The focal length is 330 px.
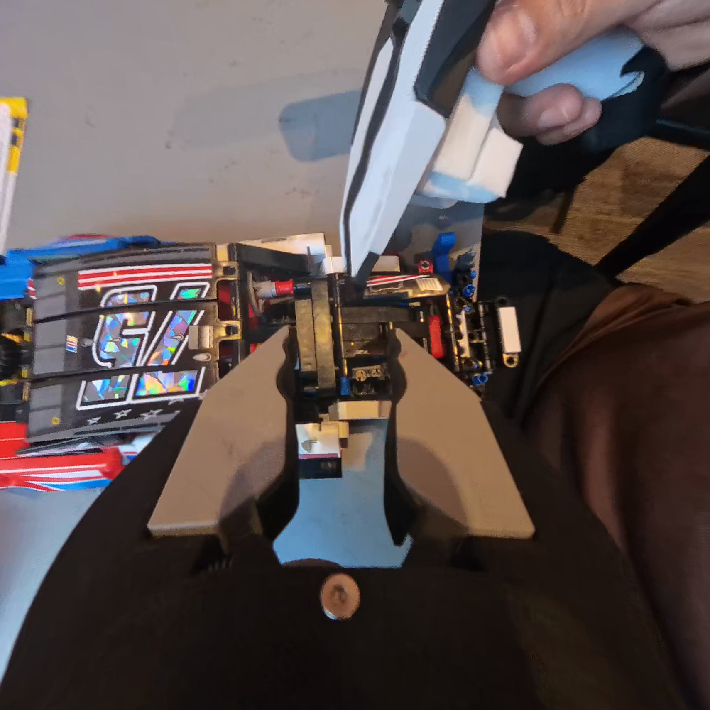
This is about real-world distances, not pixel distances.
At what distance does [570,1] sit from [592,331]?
0.813 feet

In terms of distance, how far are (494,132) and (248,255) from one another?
11.0 cm

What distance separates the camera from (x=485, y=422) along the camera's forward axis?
0.087 meters

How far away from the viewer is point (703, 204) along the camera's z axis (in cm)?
32.1

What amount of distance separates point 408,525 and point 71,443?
0.139 metres

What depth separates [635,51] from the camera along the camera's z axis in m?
0.144

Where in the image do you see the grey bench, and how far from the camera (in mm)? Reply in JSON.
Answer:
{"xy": [161, 94], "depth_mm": 223}

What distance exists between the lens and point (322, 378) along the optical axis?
0.480 ft

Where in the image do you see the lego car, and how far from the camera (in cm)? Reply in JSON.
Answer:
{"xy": [126, 343], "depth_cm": 12.8}

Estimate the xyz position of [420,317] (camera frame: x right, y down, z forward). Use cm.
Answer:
(3.2, -1.9, 16.6)

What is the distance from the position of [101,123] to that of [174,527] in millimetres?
278

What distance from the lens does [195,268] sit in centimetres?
13.4

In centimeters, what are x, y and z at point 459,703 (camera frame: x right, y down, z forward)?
(1.2, 4.2, 4.0)

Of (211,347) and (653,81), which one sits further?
(653,81)

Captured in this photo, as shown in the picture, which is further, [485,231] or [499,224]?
[499,224]

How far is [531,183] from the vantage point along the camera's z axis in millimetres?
895

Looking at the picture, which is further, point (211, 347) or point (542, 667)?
point (211, 347)

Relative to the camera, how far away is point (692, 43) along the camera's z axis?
0.138 metres

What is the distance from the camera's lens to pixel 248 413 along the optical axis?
0.287ft
